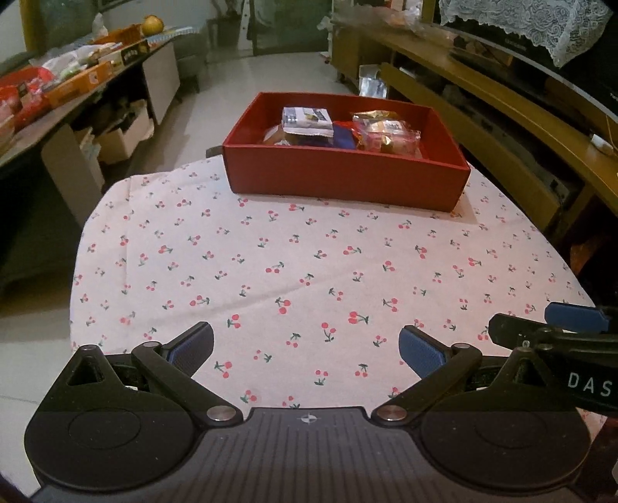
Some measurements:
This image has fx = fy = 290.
**Question:** whether point column 110, row 324 is farther from the viewer than the blue pack located at column 342, row 139
Yes or no?
**Answer:** No

**Question:** Is point column 197, row 147 nearer the camera than the red box located at column 344, row 176 is? Yes or no?
**Answer:** No

**Question:** What is the true 3D distance from the red box located at column 344, row 176 to the blue pack located at column 342, row 139? Report lengths in inches. Roughly is fine. Number only.
**Answer:** 3

**Question:** What's nearer the camera in this picture, point column 287, row 41 or the cherry-print cloth located at column 309, row 263?
**Answer:** cherry-print cloth located at column 309, row 263

**Question:** In this picture, how far from the camera is point column 258, row 40? Report lengths in inches. Roughly is fine. Number only.
**Answer:** 80

**Question:** between point column 419, row 321 and point column 470, row 183 which is further from camera
**Answer:** point column 470, row 183

**Question:** How far off is point column 296, row 205 from whoever took this picture? Report lengths in inches. Roughly is fine. Number only.
**Answer:** 13

**Question:** how far away is the cherry-print cloth located at column 309, row 263 from point column 419, row 321
Report lengths in inches. Roughly is fine. Number only.
**Answer:** 5

